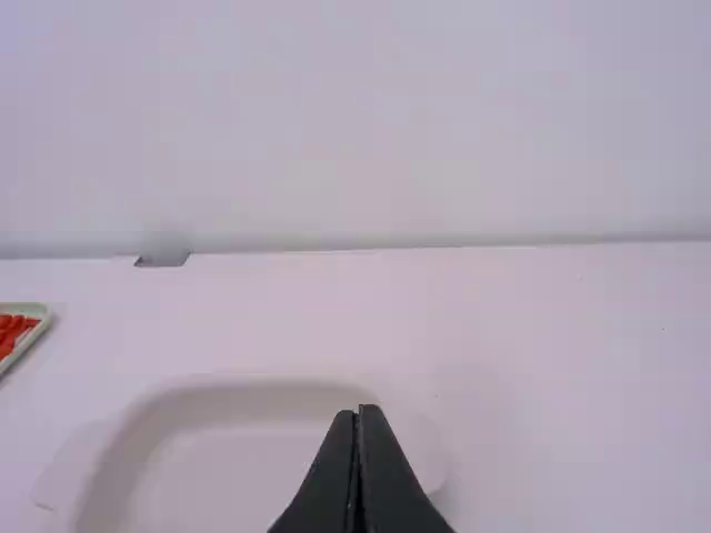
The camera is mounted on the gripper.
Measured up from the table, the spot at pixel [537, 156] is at 114 millimetres.
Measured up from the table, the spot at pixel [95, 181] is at 96 millimetres.
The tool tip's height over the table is 193 millimetres.
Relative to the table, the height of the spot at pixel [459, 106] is 175 millimetres.
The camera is 271 millimetres above the table.
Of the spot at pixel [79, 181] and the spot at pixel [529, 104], the spot at pixel [529, 104] is higher.
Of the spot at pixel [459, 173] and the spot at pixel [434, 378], the spot at pixel [459, 173] is higher.
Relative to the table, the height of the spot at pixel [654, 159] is 108 millimetres.
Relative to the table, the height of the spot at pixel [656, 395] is 0 millimetres.
